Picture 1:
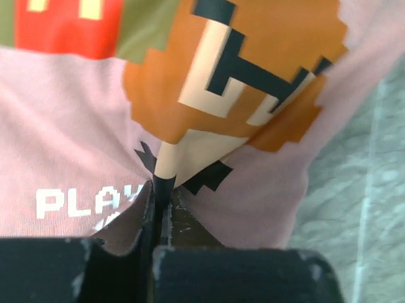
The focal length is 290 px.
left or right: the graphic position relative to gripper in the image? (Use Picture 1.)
left

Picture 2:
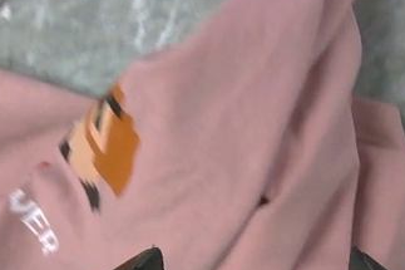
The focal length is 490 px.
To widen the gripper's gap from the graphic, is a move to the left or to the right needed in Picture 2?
right

